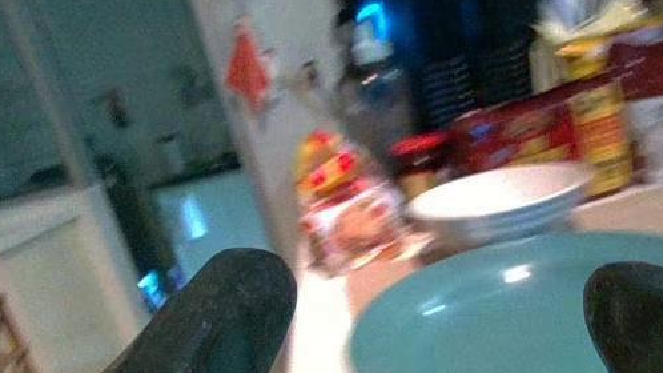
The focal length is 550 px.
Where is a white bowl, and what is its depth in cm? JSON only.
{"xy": [501, 195], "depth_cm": 52.6}
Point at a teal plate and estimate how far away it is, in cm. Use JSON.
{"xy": [474, 348], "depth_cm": 33.6}
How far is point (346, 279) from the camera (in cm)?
52.2
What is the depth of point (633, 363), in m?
0.088
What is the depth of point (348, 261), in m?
0.542
